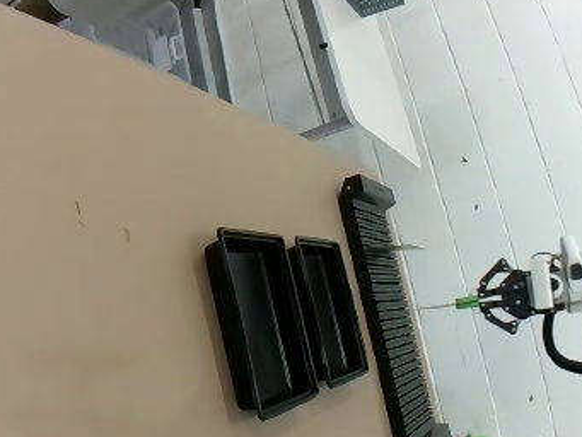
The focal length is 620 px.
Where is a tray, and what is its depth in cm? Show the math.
Location: (270, 326)
Edge pixels: (241, 231), (281, 411)
Size in the image = sqrt((281 - 241)^2 + (411 - 231)^2) = 184 px
Physical size ≈ 18.8 cm
Distance = focal length * physical size / size in the image = 620 * 18.8 / 184 = 63.3 cm
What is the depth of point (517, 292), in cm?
92.5
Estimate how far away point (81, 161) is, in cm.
47.1
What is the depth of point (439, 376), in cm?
209.6
